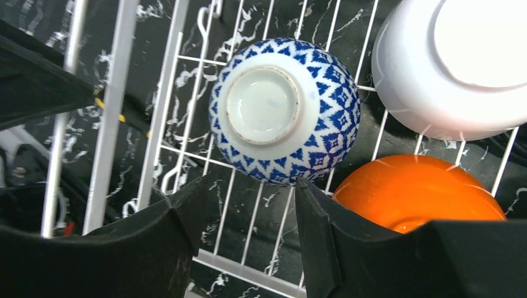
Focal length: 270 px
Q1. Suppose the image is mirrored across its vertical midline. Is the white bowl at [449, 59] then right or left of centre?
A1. left

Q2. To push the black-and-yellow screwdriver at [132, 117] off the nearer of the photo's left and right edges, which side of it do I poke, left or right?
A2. right

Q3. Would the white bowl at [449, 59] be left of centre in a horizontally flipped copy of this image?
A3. yes

